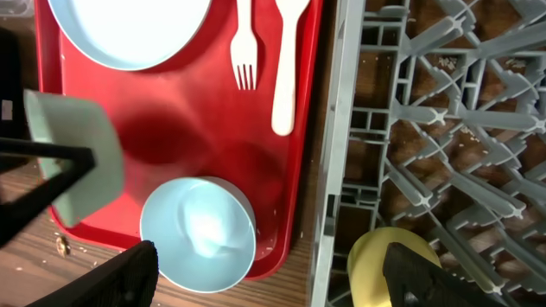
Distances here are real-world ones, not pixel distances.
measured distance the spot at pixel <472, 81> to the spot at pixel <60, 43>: 41.3 cm.
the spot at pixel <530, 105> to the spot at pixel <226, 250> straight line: 30.6 cm.
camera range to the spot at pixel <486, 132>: 23.9 cm.
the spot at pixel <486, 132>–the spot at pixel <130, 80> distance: 34.8 cm.
